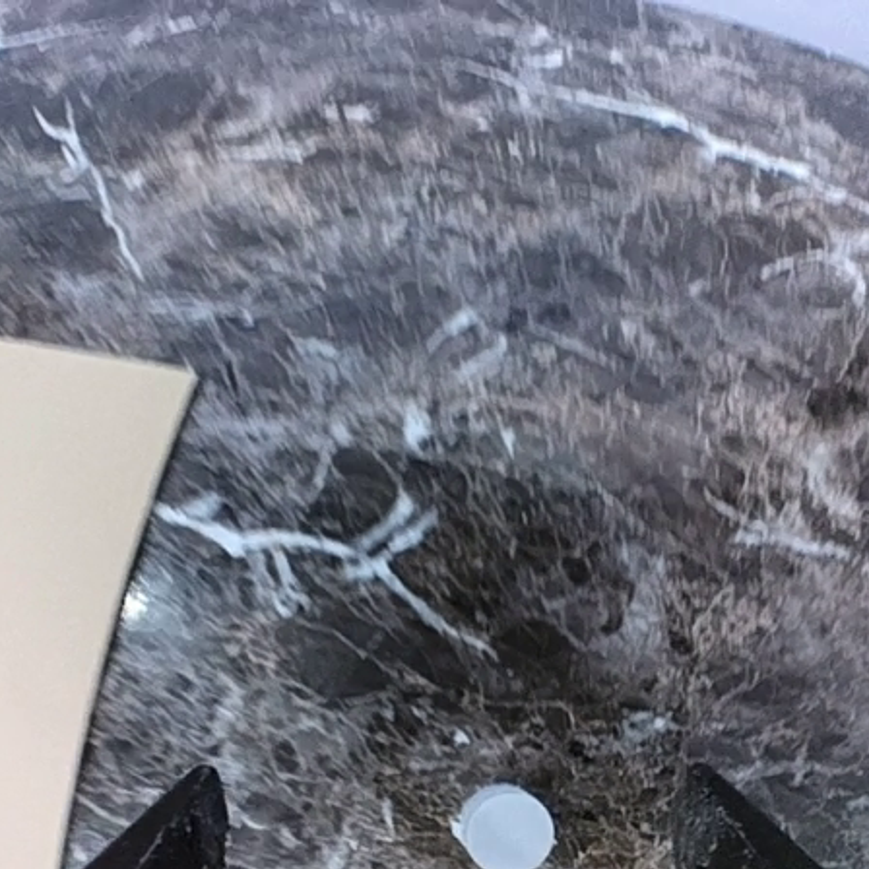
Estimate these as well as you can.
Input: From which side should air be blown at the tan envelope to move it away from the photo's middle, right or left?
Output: right
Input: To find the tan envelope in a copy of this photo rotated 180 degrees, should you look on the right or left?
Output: right
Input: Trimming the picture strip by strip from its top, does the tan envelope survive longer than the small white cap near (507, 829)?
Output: no
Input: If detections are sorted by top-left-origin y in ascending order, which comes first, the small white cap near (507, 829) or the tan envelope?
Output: the tan envelope
